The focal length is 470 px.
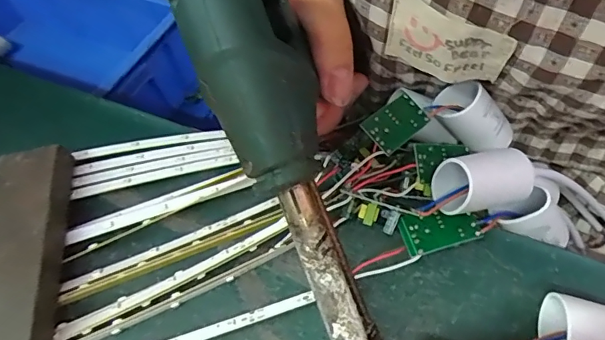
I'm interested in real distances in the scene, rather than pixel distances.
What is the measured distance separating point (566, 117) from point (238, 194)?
0.174 meters

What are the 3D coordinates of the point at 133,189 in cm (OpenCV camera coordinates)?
(-8.3, 0.8, 26.7)

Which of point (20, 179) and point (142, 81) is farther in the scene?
point (142, 81)

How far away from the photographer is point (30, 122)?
304 millimetres

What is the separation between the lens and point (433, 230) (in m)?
0.217

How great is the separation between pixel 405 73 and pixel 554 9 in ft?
0.283

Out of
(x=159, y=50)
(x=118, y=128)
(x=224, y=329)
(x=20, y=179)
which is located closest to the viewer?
(x=224, y=329)

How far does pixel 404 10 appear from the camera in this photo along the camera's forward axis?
0.208 metres

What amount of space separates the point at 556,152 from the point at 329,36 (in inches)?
6.71

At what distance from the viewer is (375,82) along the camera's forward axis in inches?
10.31

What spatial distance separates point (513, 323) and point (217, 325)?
0.427 ft

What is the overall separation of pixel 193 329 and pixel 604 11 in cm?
21.8

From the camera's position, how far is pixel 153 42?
80.1 cm

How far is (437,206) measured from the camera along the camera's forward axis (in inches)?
8.39

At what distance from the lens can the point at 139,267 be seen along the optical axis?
9.57 inches

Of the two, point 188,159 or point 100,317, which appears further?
point 188,159

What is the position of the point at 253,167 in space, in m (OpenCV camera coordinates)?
(-0.016, -0.002, 0.173)

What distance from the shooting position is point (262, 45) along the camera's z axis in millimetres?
170

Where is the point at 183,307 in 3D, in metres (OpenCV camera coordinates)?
(-0.051, 0.061, 0.235)

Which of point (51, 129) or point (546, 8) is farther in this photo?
point (51, 129)

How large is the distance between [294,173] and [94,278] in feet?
0.408

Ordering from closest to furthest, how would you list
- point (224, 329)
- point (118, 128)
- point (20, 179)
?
1. point (224, 329)
2. point (20, 179)
3. point (118, 128)

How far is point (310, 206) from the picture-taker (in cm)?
17.7
